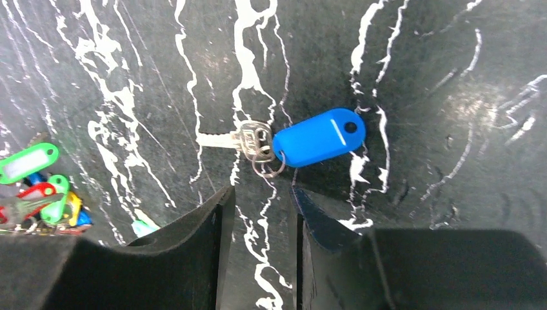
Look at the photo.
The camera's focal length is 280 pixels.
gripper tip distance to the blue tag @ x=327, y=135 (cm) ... 4.7
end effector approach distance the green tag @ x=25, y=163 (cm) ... 6.0
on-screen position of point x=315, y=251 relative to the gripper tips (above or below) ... below
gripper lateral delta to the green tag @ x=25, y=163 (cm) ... left 19.2
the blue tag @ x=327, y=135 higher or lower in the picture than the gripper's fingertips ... higher
